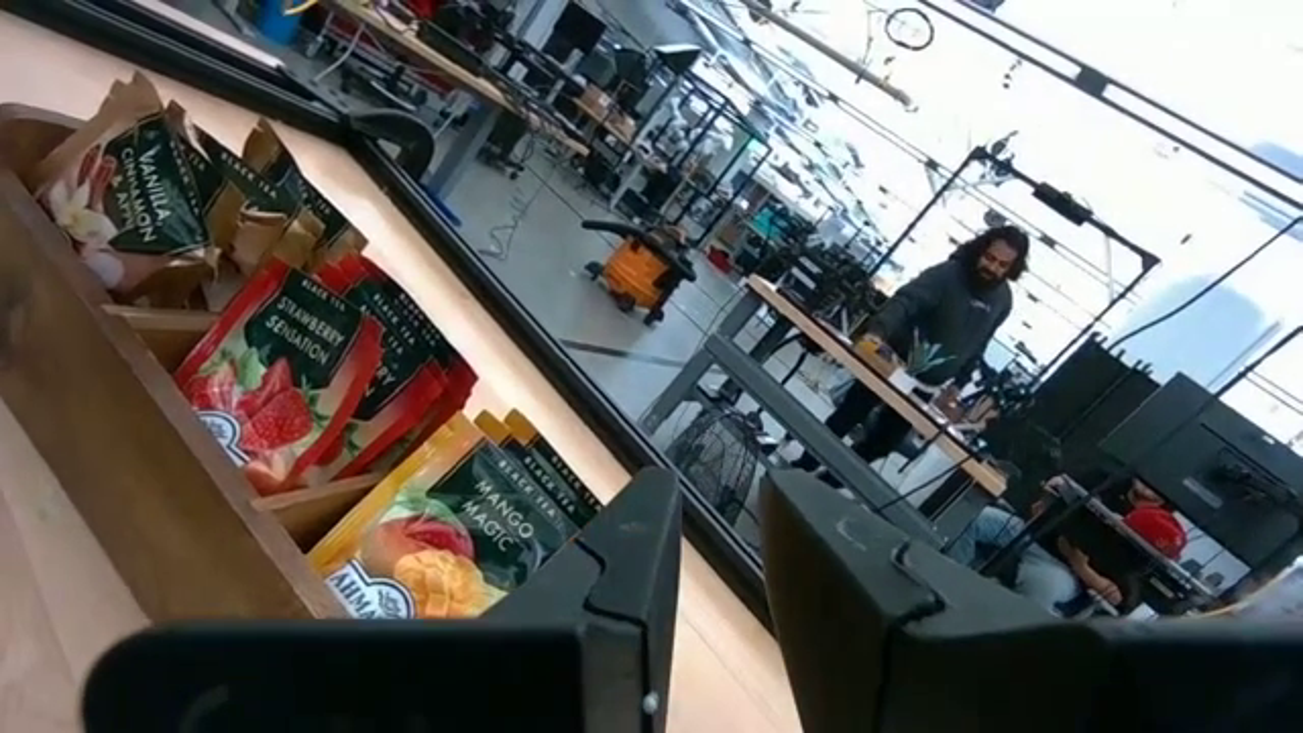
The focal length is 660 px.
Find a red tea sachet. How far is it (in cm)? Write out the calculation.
Position in the image: (277, 369)
Edges: (217, 326), (343, 426)
Span in the image = sqrt((343 - 217)^2 + (426 - 326)^2) = 161 px
Actual span: about 4.8 cm
Distance = focal length * actual span / span in the image = 660 * 4.8 / 161 = 19.7 cm
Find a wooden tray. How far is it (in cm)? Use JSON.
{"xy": [206, 542], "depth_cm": 16.1}
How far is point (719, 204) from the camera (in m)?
4.309
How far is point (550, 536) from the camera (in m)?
0.192
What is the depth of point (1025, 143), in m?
3.430
